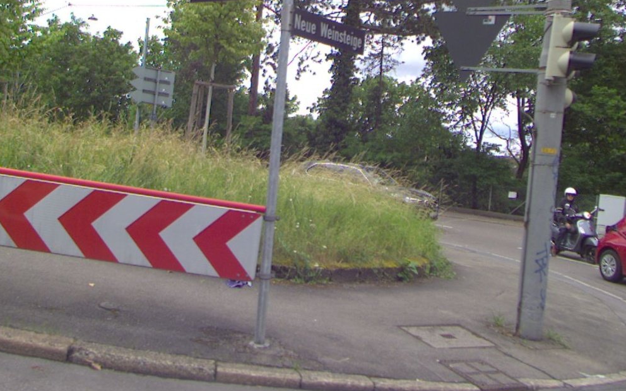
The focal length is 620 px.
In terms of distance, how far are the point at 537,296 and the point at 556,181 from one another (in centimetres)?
111

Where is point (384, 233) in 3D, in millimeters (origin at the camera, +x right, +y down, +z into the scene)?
(943, 470, 8473)

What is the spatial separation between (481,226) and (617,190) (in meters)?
7.46

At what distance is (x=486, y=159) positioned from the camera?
85.2 feet

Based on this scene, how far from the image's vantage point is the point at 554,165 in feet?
20.7

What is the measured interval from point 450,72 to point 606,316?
701 inches

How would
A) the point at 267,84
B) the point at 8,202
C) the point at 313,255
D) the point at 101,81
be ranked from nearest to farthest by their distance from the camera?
the point at 8,202 < the point at 313,255 < the point at 267,84 < the point at 101,81

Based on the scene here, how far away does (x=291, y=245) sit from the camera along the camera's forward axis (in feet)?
23.2

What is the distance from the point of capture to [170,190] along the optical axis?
7.27 m

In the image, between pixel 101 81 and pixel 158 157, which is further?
pixel 101 81

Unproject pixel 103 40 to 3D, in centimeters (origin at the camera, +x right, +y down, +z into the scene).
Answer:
(-1592, -1129, 4545)

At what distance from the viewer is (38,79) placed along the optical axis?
183 feet

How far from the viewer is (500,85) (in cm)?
2594

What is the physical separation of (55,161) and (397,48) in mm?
30792

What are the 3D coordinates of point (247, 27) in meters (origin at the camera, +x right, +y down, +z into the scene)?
(-1.19, -2.93, 11.04)

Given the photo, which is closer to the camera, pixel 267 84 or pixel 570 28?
pixel 570 28

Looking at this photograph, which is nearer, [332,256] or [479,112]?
[332,256]

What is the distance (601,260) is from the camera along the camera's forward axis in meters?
13.1

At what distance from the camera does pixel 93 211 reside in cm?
445

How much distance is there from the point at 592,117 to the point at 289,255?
21664mm

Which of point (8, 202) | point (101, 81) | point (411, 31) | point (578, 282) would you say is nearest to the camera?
point (8, 202)

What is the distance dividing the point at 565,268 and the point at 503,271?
11.3 feet

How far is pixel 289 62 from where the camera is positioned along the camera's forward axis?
30163 millimetres
